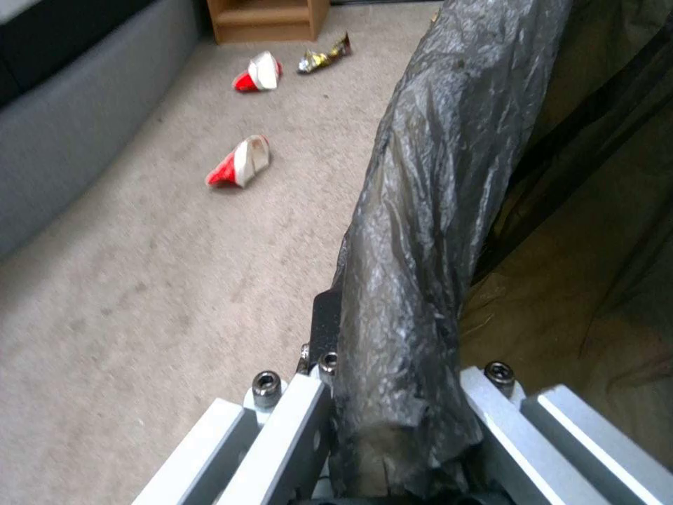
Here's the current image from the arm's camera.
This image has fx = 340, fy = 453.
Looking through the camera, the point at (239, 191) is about 747 mm away.
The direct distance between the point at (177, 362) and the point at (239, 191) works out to 322 mm.
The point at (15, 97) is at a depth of 603 mm.
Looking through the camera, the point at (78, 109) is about 698 mm away.
